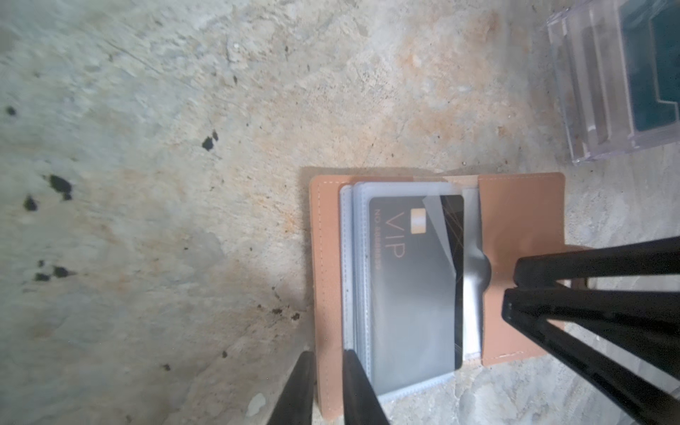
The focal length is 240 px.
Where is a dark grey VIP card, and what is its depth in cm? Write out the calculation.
Pixel: (416, 225)
Endpoints: (416, 196), (419, 382)
Apparent span = sqrt((419 - 416)**2 + (382 - 196)**2) = 186 px
True span ~ 8.5 cm
Depth = focal length * true span / apparent span = 240 * 8.5 / 186 = 11.0 cm
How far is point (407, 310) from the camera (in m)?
0.111
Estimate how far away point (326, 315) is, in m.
0.103
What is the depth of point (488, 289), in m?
0.145
